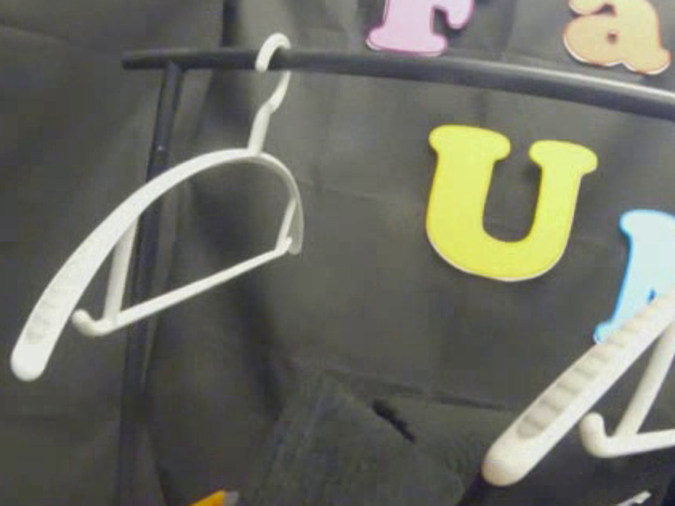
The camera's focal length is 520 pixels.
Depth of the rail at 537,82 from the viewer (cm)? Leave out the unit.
26.3
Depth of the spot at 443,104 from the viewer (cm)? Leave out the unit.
102.7
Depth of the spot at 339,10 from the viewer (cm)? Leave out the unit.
110.5
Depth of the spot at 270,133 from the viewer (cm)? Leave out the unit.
107.3
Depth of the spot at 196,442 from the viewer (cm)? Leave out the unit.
104.4
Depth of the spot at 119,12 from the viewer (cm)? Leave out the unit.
81.0
